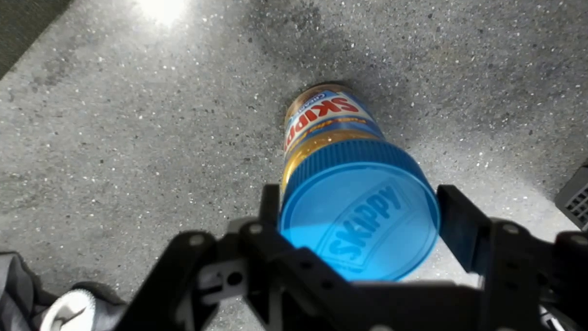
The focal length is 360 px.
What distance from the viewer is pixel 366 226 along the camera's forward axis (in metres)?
0.166

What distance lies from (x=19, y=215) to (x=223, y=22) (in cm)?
28.3

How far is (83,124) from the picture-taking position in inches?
12.15

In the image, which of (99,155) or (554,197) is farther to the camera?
(554,197)

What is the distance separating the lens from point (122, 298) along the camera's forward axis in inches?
16.04

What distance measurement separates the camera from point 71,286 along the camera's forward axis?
15.66 inches

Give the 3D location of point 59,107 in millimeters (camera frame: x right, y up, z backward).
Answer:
(-199, 49, -301)

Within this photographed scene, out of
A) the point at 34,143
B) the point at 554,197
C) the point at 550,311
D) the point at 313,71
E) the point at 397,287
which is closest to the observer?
the point at 397,287

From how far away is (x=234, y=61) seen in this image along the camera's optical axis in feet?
0.941

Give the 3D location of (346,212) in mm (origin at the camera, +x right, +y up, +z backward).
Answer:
(24, -22, -164)

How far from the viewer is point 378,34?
284 mm

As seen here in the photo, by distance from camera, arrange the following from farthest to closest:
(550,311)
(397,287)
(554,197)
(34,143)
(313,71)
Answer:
(554,197), (34,143), (313,71), (550,311), (397,287)

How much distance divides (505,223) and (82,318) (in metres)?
0.414

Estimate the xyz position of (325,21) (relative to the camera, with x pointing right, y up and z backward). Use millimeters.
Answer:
(25, 112, -277)

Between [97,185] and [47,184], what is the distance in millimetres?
47

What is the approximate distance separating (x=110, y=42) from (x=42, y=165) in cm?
14.0

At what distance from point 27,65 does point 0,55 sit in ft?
3.457

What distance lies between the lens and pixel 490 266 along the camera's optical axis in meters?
0.094

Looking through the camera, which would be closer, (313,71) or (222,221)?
(313,71)

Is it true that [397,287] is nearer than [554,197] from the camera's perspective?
Yes

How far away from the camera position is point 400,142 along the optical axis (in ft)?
1.082

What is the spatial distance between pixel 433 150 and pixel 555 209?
0.154 m

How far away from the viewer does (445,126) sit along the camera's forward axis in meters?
0.324
